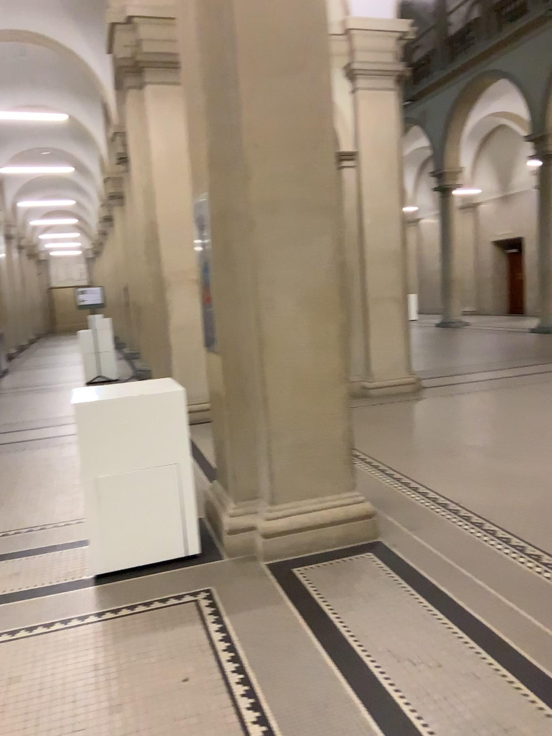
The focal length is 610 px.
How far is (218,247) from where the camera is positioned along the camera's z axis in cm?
345

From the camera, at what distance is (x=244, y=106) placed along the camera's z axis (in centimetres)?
327

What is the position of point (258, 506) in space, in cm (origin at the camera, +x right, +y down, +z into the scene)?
(-11, 82, 358)

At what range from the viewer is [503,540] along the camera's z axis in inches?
136

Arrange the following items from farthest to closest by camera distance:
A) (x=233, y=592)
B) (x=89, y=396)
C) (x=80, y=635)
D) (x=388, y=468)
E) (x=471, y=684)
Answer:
(x=388, y=468), (x=89, y=396), (x=233, y=592), (x=80, y=635), (x=471, y=684)

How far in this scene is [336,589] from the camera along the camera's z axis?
120 inches

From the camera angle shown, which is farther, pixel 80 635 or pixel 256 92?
pixel 256 92

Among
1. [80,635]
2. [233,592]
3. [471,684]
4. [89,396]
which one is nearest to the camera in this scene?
[471,684]

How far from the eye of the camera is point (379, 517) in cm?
392

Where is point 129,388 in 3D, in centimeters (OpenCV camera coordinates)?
(-84, 13, 349)

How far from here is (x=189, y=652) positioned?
2600 mm

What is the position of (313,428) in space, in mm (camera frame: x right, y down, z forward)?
(211, 364, 3559)

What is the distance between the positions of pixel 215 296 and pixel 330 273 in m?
0.68

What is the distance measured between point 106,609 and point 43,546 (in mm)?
1039

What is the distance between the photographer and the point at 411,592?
2977 mm

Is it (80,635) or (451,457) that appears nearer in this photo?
(80,635)

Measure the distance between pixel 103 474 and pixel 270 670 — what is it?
1.43 metres

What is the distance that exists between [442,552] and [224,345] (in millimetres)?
1702

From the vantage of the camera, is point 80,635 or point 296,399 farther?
point 296,399

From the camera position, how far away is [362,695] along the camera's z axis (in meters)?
2.26

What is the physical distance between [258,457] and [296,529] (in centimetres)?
47

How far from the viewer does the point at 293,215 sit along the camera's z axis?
3.39m

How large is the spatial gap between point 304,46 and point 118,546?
2.92m
